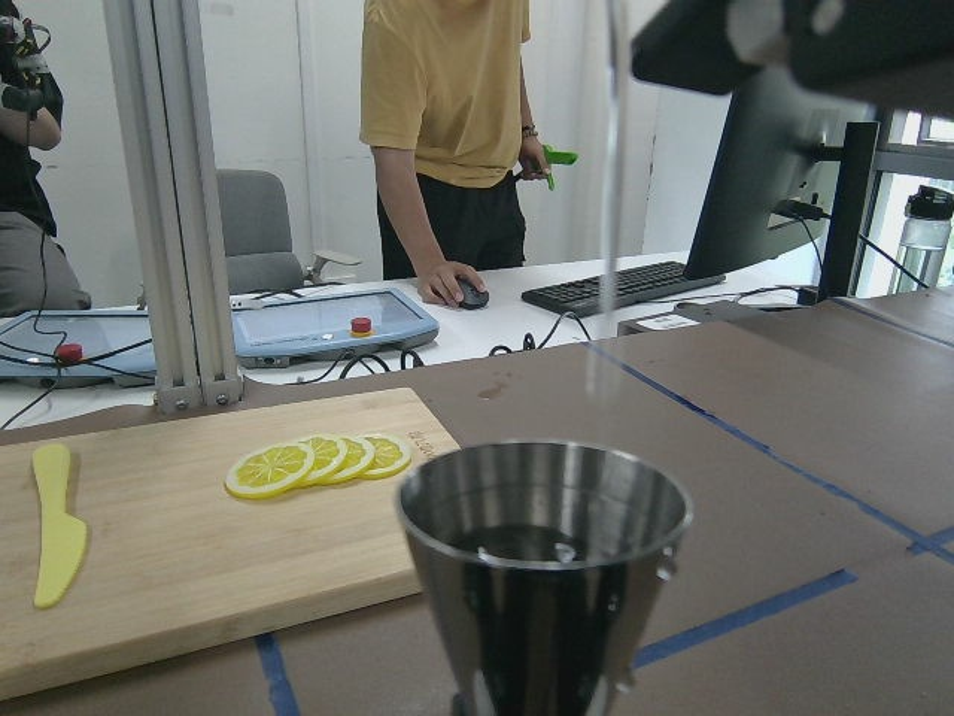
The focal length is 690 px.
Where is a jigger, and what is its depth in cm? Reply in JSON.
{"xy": [544, 543], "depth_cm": 14.3}
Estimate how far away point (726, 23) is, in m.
0.110
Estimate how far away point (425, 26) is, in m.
1.314
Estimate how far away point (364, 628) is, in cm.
36.0
